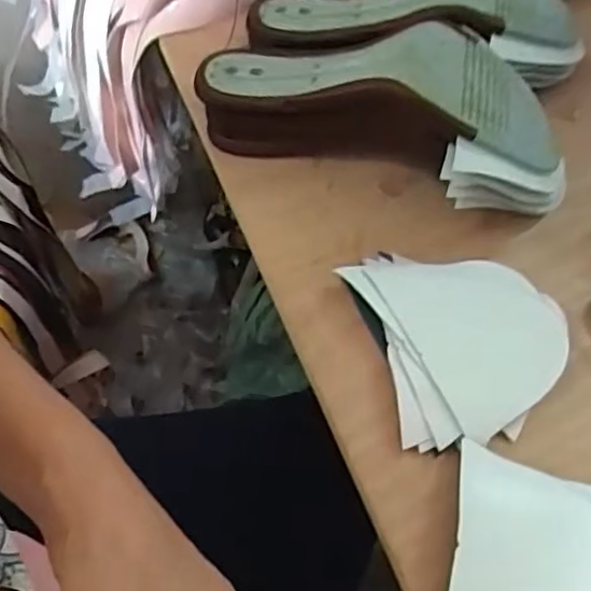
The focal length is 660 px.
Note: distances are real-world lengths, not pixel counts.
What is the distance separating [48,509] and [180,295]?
94.8 cm

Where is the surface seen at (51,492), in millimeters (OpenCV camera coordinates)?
(-97, 78, 250)

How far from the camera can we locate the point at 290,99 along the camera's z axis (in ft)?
1.407

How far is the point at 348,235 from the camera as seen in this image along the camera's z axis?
1.419 ft

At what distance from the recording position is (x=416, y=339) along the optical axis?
38.2 centimetres

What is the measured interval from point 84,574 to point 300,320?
21.2cm

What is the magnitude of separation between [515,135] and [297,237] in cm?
14.4

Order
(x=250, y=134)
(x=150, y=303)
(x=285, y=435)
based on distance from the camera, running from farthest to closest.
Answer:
1. (x=150, y=303)
2. (x=285, y=435)
3. (x=250, y=134)

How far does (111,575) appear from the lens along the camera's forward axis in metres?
0.222

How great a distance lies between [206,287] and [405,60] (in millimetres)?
855

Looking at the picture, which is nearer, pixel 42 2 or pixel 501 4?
pixel 501 4

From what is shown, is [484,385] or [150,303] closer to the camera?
[484,385]

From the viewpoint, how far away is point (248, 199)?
1.486 feet

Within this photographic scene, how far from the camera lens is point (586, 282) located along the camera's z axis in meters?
0.433

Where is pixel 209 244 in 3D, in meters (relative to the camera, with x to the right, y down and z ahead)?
(-0.157, -0.090, 1.196)

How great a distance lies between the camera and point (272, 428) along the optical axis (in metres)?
0.581

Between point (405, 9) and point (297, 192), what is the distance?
14.2 cm

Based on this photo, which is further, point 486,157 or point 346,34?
point 346,34

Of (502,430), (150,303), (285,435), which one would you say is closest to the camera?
(502,430)

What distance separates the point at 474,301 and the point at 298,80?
7.02 inches

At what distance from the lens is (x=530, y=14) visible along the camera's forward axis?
18.30 inches

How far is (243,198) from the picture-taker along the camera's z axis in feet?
1.491

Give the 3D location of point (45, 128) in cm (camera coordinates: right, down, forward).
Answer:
(-37.3, -24.8, 98.8)
